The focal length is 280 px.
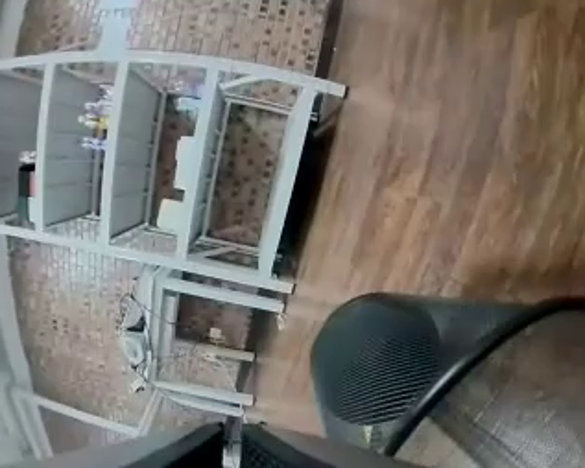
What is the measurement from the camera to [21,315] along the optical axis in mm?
1766

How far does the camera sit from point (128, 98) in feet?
3.812

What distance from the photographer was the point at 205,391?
1.488 metres

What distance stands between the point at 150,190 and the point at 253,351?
1419 millimetres

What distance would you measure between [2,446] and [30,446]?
0.545m

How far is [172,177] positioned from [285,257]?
2.923ft

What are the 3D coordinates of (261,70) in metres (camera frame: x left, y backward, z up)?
(0.112, -1.149, 0.700)

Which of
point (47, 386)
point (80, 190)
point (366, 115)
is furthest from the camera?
point (47, 386)

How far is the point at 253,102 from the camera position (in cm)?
166.6

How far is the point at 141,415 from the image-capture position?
2099mm

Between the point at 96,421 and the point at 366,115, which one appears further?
the point at 96,421

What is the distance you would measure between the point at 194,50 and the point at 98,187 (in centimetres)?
108.7

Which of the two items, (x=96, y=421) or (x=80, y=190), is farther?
(x=96, y=421)

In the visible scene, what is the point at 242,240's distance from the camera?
6.050 feet

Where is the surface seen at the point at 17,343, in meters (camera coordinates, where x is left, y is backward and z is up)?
(2.699, -1.794, -0.968)

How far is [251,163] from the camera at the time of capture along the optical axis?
1756 mm

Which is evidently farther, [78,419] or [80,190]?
[78,419]

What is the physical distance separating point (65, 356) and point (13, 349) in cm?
69.4

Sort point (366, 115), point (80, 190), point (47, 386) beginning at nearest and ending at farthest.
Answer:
point (366, 115)
point (80, 190)
point (47, 386)

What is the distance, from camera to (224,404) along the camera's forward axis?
1797 mm

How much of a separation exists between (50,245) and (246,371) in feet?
6.259

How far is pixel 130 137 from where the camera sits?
128.5 cm

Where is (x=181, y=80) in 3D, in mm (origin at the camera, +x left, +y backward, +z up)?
(643, -1601, 986)
